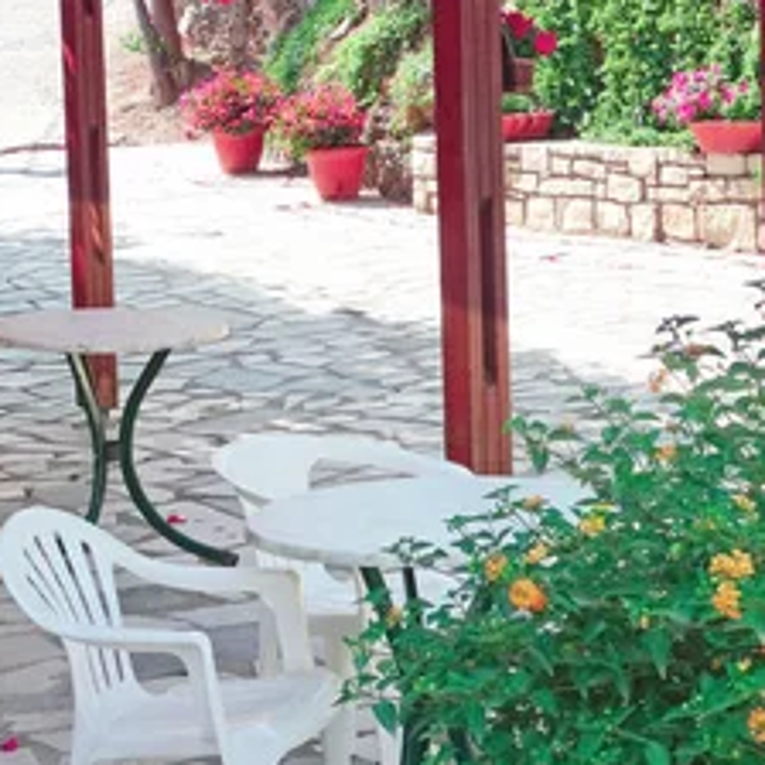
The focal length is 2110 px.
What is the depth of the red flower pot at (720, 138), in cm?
1109.4
